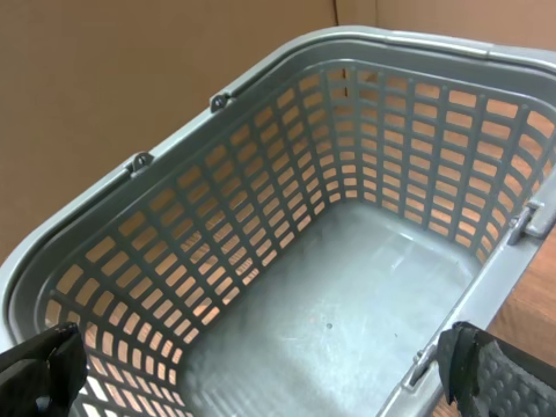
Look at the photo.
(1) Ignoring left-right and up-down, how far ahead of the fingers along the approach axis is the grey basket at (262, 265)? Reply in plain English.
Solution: 362 mm from the fingertips.
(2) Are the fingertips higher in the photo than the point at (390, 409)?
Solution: Yes.
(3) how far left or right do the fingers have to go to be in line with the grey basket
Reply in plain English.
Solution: About 7 mm to the left.
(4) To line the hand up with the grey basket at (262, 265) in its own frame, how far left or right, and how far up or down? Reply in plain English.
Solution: Move 7 mm to the left and 227 mm down.
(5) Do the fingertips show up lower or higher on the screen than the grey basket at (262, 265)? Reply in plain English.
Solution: In the image, the fingertips appear lower than the grey basket at (262, 265).
